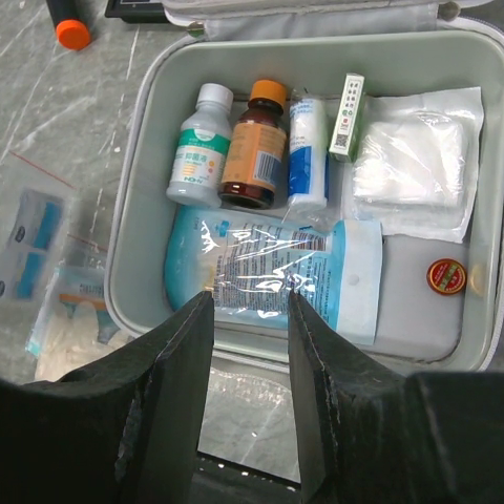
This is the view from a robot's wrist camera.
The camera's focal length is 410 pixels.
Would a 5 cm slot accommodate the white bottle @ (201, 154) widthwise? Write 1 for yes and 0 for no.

1

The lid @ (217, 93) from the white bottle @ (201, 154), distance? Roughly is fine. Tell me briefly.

Just about 6 cm.

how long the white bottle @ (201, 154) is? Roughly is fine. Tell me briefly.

close to 10 cm

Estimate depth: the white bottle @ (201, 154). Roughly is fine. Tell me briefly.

33 cm, roughly.

